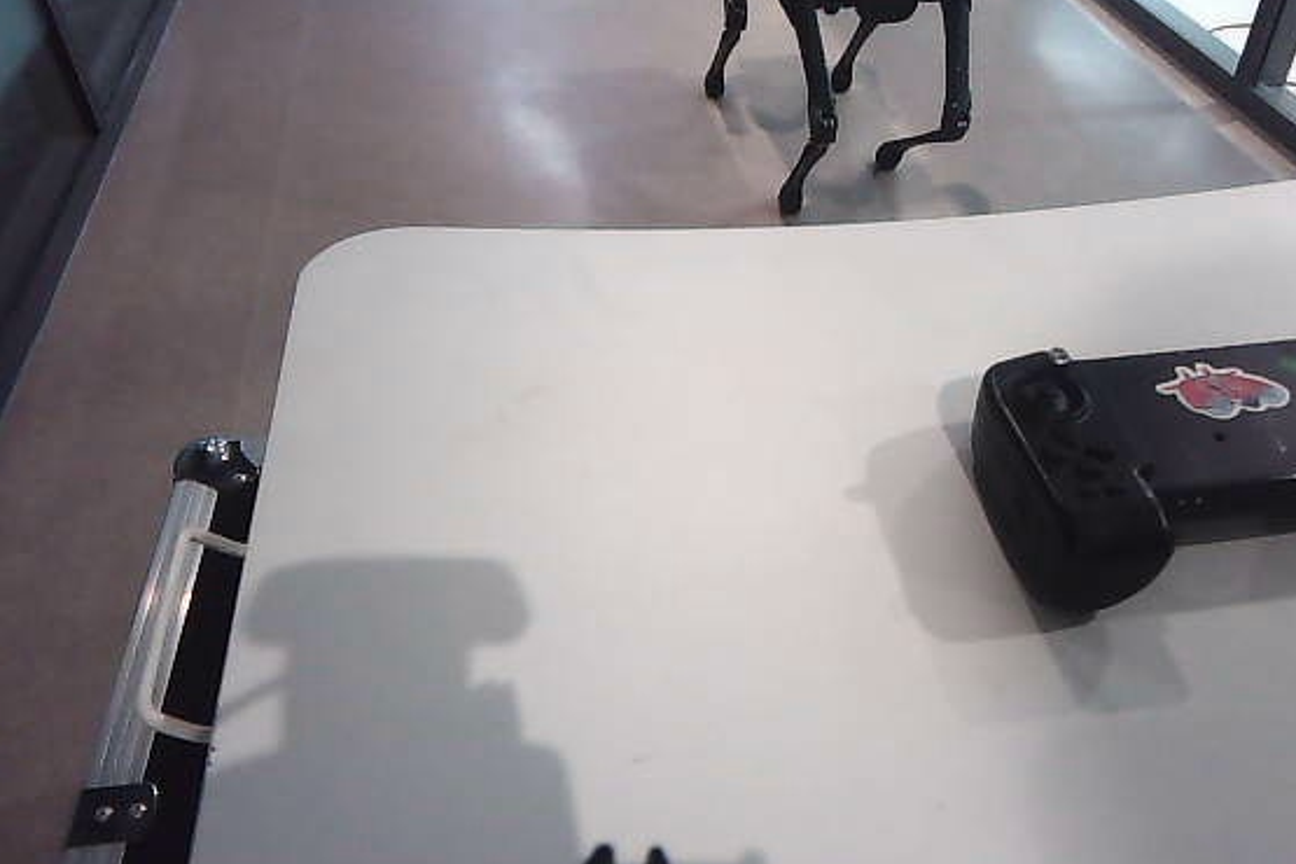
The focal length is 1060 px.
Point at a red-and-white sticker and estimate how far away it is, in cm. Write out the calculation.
Position in the image: (1213, 391)
Opposite edges: (1159, 383), (1286, 402)
Size in pixels = sqrt((1286 - 1159)^2 + (402 - 383)^2) = 128 px
Actual size ≈ 4.8 cm
Depth = focal length * actual size / size in pixels = 1060 * 4.8 / 128 = 39.8 cm
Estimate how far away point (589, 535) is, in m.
0.394
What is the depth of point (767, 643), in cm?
36.0
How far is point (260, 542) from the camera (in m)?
0.386
